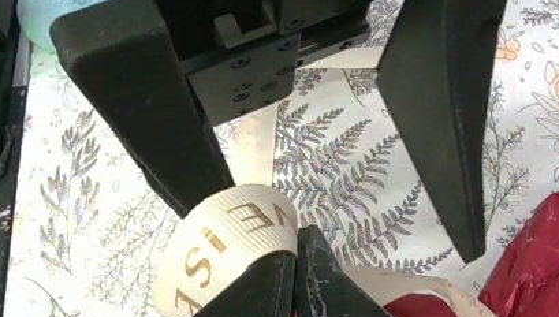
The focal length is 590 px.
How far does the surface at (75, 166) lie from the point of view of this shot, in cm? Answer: 35.4 cm
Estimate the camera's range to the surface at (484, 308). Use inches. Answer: 8.6 in
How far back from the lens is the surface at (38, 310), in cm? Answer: 30.9 cm
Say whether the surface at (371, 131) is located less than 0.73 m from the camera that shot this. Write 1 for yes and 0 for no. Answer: 1
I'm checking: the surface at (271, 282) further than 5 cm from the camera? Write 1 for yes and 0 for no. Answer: 1
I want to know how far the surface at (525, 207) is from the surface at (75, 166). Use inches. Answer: 9.9 in
